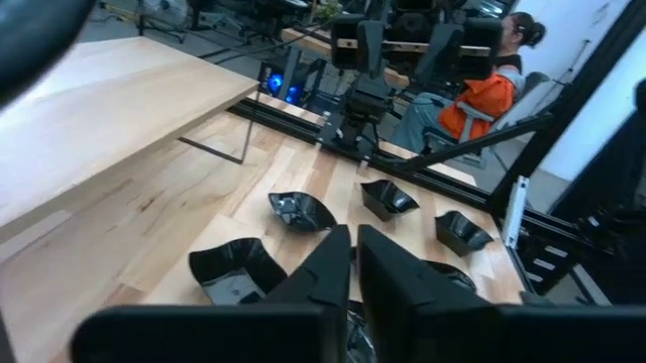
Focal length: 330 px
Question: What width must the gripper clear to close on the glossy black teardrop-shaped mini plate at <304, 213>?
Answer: It's about 0.3 feet across.

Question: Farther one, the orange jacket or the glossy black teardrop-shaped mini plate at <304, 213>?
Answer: It would be the orange jacket.

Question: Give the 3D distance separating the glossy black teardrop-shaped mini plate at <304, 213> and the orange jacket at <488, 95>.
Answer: That's roughly 6.0 feet.

